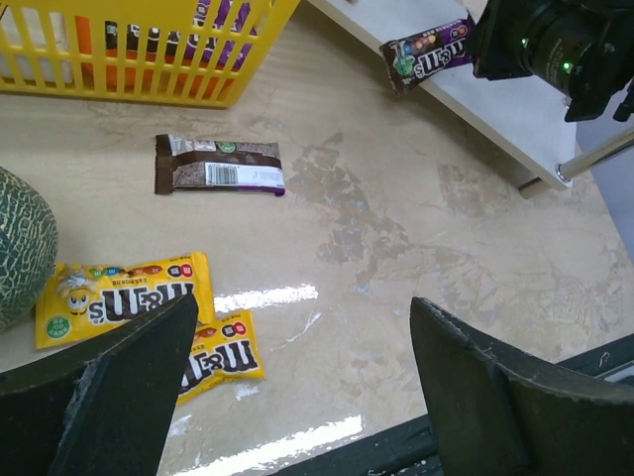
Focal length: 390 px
[request] To shift a zoomed-in viewing window from the brown packet at pixel (218,164) over to the green melon-like ball at pixel (18,248), would the window move left or right?
a. left b. right
[reply] a. left
[request] If your gaze crosses the photo side to side and lands on the green melon-like ball at pixel (18,248) earlier than the brown packet at pixel (218,164), which edge is it heading toward, right or left?
a. right b. left
[reply] a. right
[request] Advising a photographer using on-camera flash on two matching objects: which risks being underexposed, the brown packet at pixel (218,164) or the green melon-like ball at pixel (18,248)?
a. the green melon-like ball b. the brown packet
[reply] b. the brown packet
